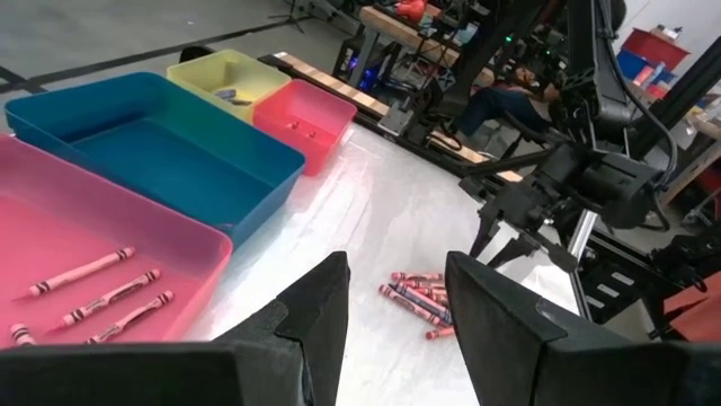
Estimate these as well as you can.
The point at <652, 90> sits 328 cm from the camera.
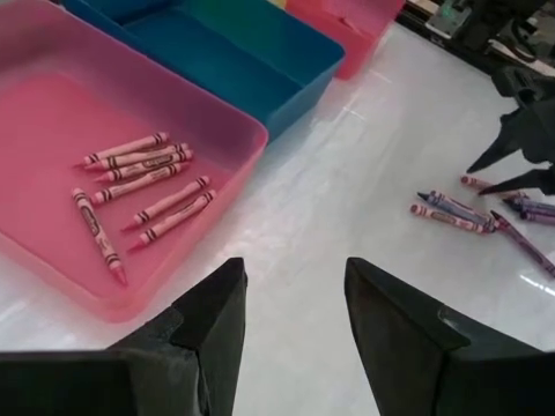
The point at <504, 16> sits 61 cm from the camera.
